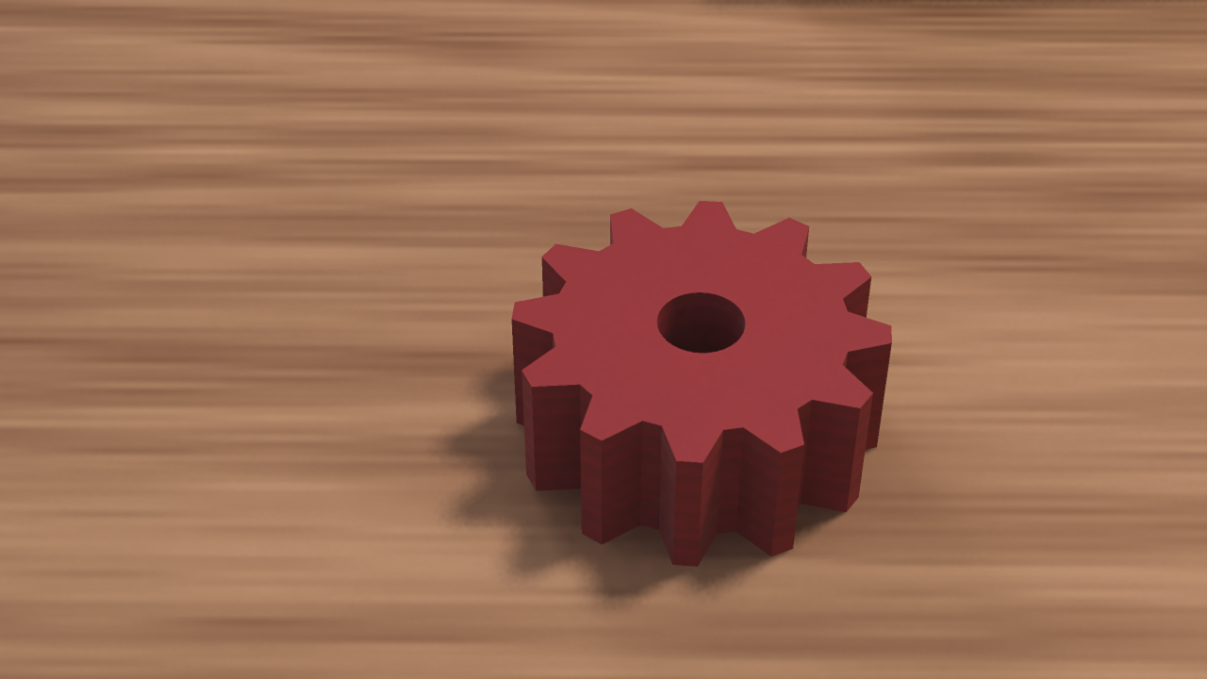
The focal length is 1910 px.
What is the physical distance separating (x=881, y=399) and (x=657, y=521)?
0.037 meters

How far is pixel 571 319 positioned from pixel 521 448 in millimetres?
24

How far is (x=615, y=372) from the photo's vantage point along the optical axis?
0.874 ft

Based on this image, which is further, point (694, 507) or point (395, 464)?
point (395, 464)

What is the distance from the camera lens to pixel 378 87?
351 mm

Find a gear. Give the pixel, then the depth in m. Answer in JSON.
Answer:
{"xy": [699, 410], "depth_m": 0.261}

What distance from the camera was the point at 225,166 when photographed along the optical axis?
0.334 m

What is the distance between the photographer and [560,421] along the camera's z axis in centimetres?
26.9

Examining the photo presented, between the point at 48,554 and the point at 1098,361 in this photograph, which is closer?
the point at 48,554

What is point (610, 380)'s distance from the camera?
26.5 cm

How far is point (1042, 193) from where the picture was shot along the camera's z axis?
32.8 centimetres

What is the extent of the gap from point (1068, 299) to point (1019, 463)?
38mm

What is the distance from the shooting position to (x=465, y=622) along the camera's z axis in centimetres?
26.2

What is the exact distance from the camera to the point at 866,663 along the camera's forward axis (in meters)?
0.257

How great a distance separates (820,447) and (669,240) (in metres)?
0.041

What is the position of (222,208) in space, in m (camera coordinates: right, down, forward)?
(-0.065, -0.022, 0.326)

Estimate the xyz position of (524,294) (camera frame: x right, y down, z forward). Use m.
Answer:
(-0.013, -0.007, 0.310)
